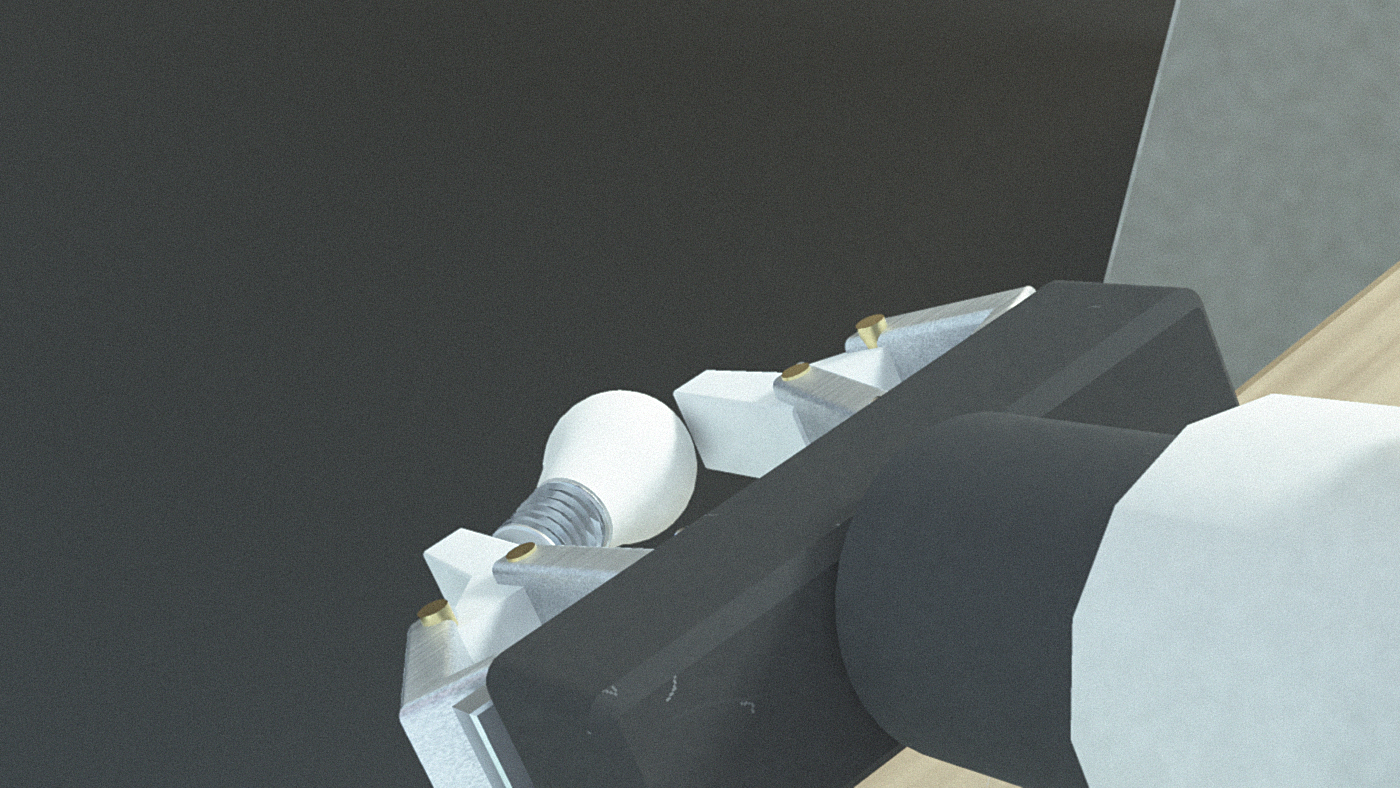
### Between the point at (147, 446) and the bulb at (608, 475), which is further from where the shot was taken? Answer in a sentence.
That's the point at (147, 446).

### Depth of the point at (697, 415) from the viewer? Tell me briefly.
Depth: 38.3 centimeters.

### Which of these is closer to the viewer: the point at (198, 511) or the point at (1289, 724)? Answer in a sentence.
Pretty sure it's the point at (1289, 724).

### The point at (1190, 724) is less than 10 centimeters from camera, true? (Y/N)
N

### Can you estimate how far the bulb at (608, 475) is from the point at (147, 446)? Tell me briefly.
Looks like 111.2 centimeters.

### Please identify which of the point at (760, 365) and the point at (1264, 468) is nearest the camera. Tell me briefly.
Going with the point at (1264, 468).

